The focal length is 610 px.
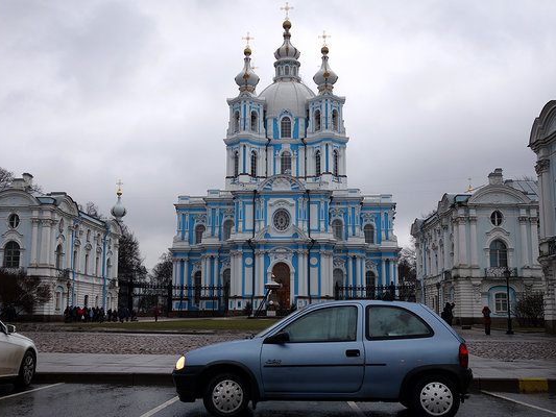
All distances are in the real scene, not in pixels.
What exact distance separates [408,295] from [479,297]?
16859 mm

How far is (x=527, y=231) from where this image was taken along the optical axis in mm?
40558

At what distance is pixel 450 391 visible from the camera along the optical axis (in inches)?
306

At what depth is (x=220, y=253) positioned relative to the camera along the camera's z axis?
62265 mm

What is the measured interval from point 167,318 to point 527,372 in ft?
143

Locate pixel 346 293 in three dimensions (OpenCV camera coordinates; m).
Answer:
(6.73, 8.32, 59.60)

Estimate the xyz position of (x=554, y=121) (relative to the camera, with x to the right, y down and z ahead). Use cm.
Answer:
(1228, -387, 2720)

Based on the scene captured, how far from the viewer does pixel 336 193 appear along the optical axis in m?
63.2

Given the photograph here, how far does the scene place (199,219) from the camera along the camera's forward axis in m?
66.4

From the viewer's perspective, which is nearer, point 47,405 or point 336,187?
point 47,405

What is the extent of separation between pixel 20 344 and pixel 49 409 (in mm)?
2318

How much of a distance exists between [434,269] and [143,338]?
1237 inches

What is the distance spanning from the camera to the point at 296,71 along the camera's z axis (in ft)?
237

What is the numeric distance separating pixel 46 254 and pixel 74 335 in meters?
19.7

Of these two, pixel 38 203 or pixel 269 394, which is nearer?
pixel 269 394

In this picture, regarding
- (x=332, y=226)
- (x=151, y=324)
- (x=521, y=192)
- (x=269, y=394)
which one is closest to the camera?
(x=269, y=394)

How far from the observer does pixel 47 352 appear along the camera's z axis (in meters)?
15.9

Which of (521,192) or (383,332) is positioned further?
(521,192)

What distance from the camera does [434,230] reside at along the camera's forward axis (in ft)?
159

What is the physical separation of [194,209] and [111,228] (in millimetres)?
12263

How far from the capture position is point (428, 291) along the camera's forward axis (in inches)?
1996

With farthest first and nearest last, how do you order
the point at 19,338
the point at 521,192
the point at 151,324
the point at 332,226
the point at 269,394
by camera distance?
the point at 332,226 > the point at 521,192 > the point at 151,324 > the point at 19,338 > the point at 269,394

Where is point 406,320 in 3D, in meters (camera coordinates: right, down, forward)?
(1.72, 1.50, 8.18)
